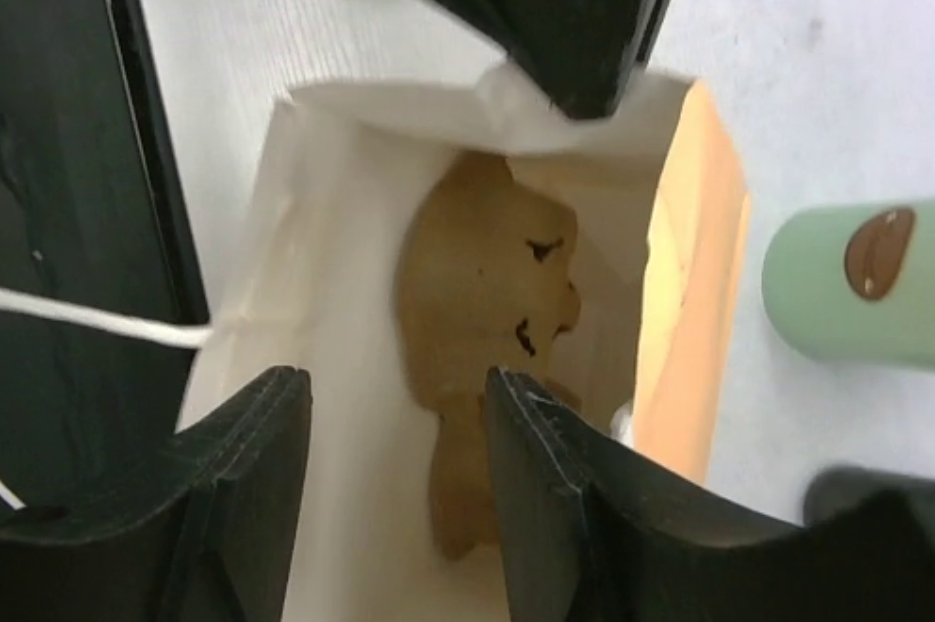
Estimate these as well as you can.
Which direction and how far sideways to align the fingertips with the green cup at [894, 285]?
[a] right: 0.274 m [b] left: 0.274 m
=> [a] right: 0.274 m
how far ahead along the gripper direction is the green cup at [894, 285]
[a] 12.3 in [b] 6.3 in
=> [b] 6.3 in
